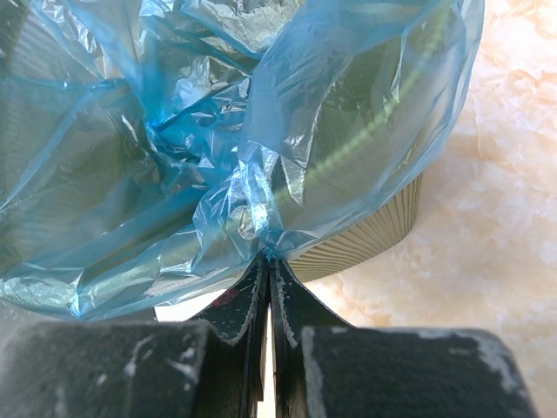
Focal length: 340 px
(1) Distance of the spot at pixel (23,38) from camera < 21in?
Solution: yes
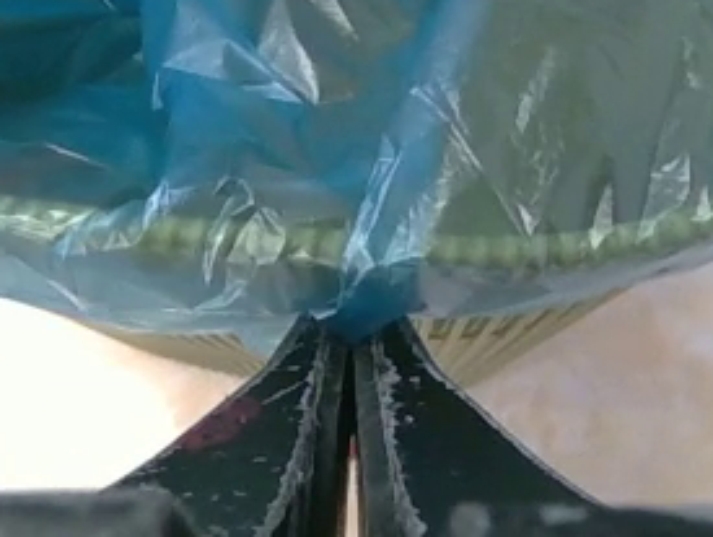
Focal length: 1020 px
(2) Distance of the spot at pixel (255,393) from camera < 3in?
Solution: no
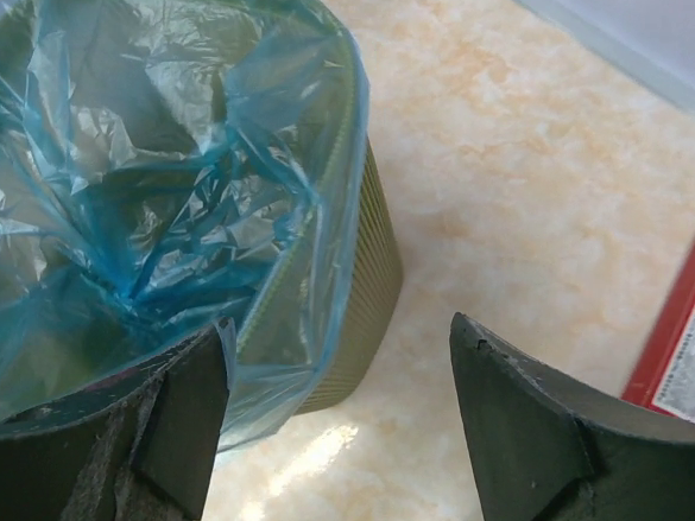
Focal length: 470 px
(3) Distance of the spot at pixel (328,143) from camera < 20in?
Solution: yes
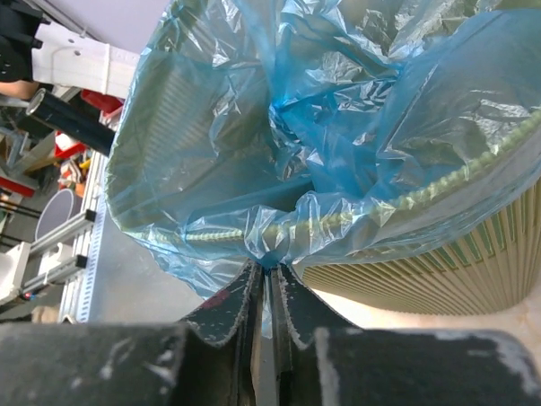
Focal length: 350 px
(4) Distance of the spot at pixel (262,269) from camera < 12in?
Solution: yes
